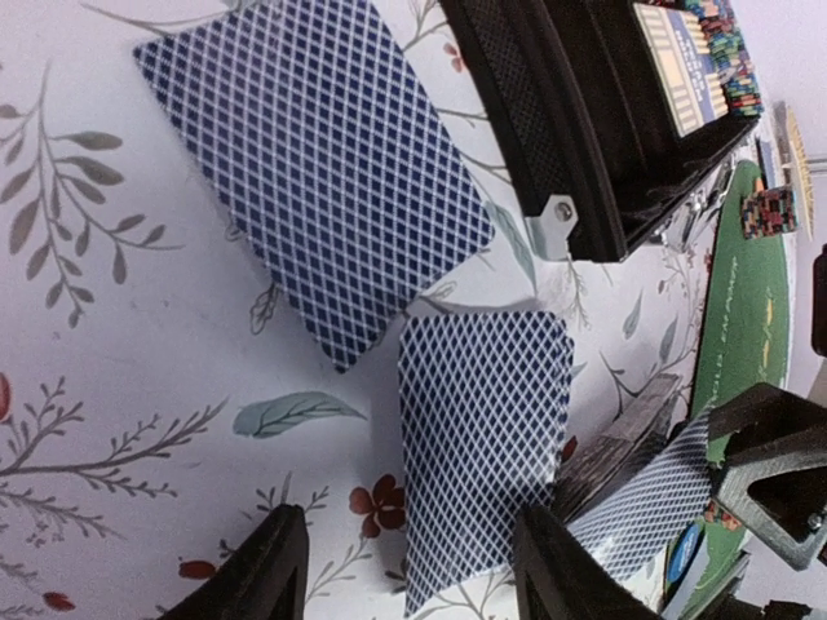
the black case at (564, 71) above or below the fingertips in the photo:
above
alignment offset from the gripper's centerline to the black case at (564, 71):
right by 3.9 cm, then up by 9.9 cm
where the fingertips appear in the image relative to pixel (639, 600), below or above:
above
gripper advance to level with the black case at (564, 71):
5.2 cm
